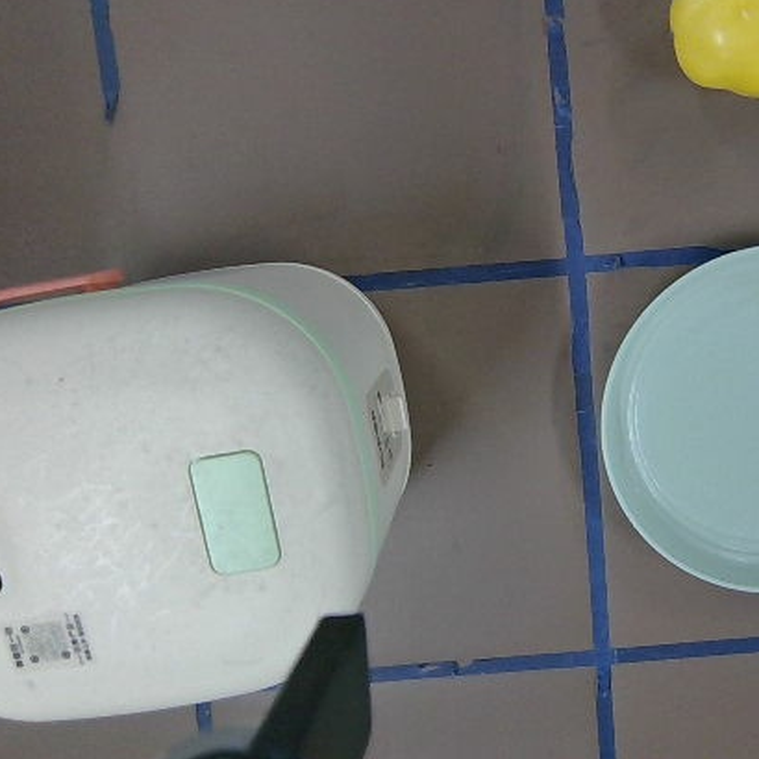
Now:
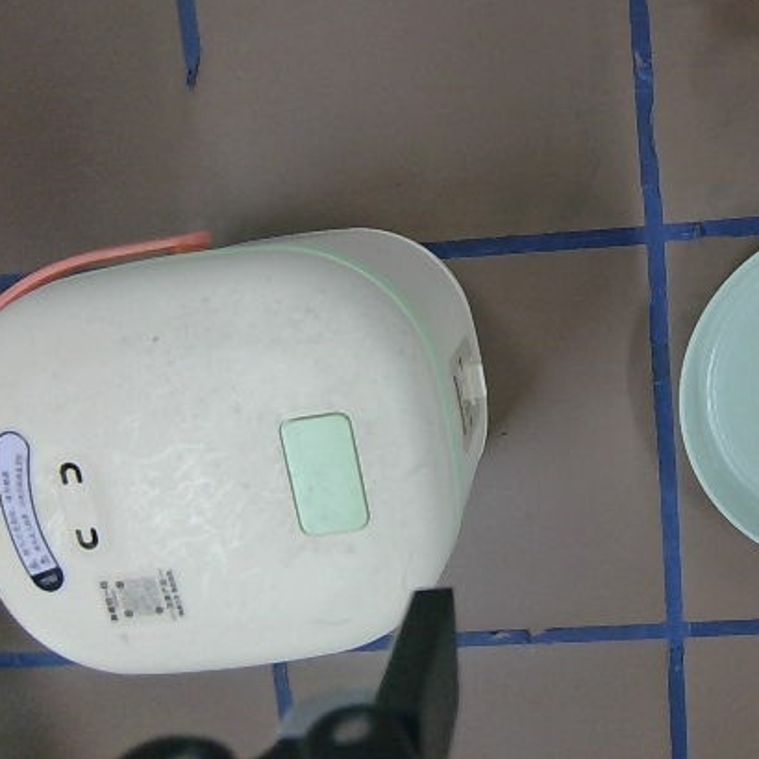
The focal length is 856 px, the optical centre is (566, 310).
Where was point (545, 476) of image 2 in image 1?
[471, 506]
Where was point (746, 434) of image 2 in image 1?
[668, 460]
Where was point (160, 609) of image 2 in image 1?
[66, 654]
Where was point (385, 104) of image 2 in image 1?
[307, 139]
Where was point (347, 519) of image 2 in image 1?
[258, 557]
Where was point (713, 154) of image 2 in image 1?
[631, 188]
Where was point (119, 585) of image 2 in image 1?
[24, 631]
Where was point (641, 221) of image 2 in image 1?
[562, 253]
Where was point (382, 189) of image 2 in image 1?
[304, 223]
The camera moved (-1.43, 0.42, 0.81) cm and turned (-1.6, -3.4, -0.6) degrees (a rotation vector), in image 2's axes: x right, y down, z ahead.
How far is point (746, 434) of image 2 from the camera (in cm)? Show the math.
Same point in image 1: (668, 460)
Lens distortion: small
With the camera's turn undone = (668, 460) rotated by (1.6, 3.4, 0.6) degrees = (718, 438)
Shift in x = 718 − 746 = -28 px
Pixels from centre = 718 − 566 = 152 px
Depth = (focal length × move right − pixels from centre × move ahead) / shift = (856 × (-1.43) − 152 × 0.81) / (-28) = (-1224.08 − 123.12) / (-28) = -1347.2 / (-28) = 48.1 cm
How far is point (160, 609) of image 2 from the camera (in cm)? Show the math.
Same point in image 1: (66, 654)
Lens distortion: small
With the camera's turn undone = (66, 654) rotated by (1.6, 3.4, 0.6) degrees = (133, 611)
Shift in x = 133 − 160 = -27 px
Pixels from centre = 133 − 566 = -433 px
Depth = (focal length × move right − pixels from centre × move ahead) / shift = (856 × (-1.43) − (-433) × 0.81) / (-27) = (-1224.08 − (-350.73)) / (-27) = -873.35 / (-27) = 32.3 cm
